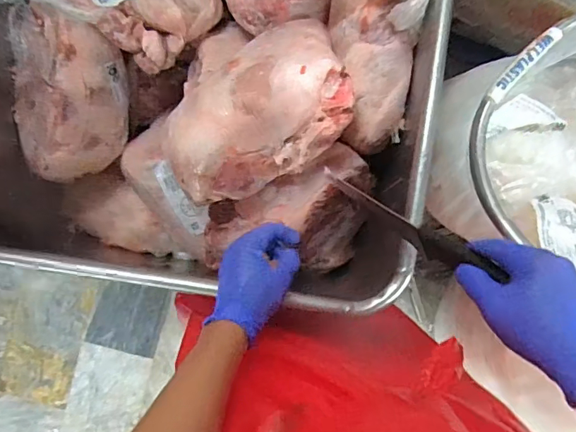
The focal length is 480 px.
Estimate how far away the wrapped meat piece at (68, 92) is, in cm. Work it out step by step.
Edges: (50, 5), (60, 182)
Real size ≈ 31.3 cm
Size in the image = sqrt((60 - 50)^2 + (182 - 5)^2) = 177 px
Distance from the camera = focal length * real size / size in the image = 480 * 31.3 / 177 = 84.9 cm
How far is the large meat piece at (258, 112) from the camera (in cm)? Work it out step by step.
Edges: (179, 184), (338, 58)
Real size ≈ 27.0 cm
Size in the image = sqrt((338 - 179)^2 + (184 - 58)^2) = 203 px
Distance from the camera = focal length * real size / size in the image = 480 * 27.0 / 203 = 63.8 cm
